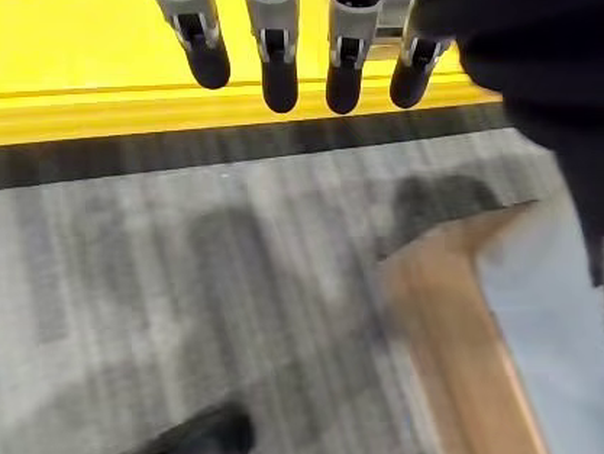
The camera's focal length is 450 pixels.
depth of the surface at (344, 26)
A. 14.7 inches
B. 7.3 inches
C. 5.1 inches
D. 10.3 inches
C
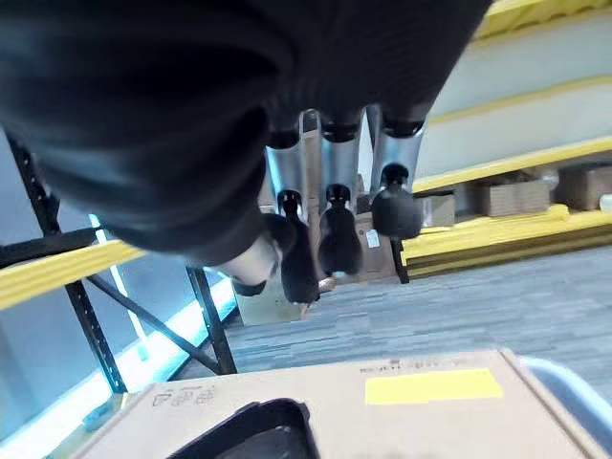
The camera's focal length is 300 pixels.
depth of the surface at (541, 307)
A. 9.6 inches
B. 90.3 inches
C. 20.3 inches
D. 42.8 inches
D
